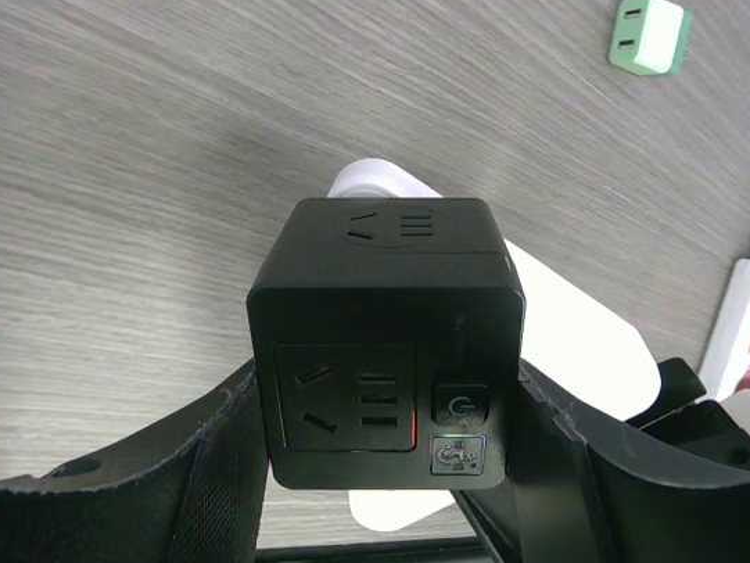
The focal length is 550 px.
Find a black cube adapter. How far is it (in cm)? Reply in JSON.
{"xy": [386, 302], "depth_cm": 11.1}
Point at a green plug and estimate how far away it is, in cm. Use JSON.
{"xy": [650, 32], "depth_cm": 33.5}
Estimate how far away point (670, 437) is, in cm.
21.8
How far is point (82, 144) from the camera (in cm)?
20.9
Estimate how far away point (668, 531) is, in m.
0.061
